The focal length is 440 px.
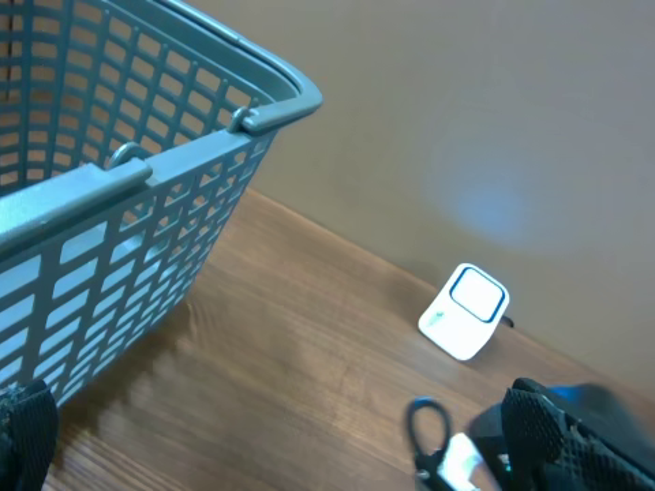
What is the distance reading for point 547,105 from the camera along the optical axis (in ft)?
2.030

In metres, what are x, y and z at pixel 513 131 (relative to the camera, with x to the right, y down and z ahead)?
(0.258, -0.159, 0.644)

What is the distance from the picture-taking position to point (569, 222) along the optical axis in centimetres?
69.6

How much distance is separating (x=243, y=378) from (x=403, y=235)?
402mm

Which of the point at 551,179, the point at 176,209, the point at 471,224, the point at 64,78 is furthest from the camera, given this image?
the point at 471,224

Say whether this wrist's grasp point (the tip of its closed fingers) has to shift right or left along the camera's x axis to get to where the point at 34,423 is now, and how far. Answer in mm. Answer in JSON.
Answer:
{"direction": "left", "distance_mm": 48}

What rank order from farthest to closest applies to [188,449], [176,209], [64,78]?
[64,78] > [188,449] > [176,209]

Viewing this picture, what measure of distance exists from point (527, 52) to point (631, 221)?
0.293m

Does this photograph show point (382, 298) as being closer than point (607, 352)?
Yes

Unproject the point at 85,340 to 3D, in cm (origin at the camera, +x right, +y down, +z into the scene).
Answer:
(-15.3, 6.0, 26.4)

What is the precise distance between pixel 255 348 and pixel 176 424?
13.1cm

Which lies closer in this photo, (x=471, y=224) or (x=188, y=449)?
(x=188, y=449)

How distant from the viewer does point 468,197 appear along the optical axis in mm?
704

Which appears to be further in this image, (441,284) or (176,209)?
(441,284)

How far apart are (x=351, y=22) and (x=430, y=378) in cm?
49.0

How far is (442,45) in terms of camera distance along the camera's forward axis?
0.603 meters

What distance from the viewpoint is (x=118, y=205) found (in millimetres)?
157

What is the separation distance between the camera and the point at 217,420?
0.403 metres

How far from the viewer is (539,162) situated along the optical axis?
659 millimetres

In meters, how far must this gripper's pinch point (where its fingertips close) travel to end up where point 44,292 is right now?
0.138

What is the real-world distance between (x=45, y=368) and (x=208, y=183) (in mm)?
145

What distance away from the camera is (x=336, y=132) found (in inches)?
27.11

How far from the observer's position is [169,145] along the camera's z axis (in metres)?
0.440

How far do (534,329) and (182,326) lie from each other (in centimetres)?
61.7

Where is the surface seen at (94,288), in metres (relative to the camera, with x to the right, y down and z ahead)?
(-0.122, 0.023, 0.221)

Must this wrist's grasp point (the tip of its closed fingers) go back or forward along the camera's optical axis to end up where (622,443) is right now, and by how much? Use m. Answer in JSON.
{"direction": "back", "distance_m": 0.025}

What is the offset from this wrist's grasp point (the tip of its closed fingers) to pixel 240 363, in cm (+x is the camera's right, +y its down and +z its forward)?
(-8.3, 9.3, 37.3)
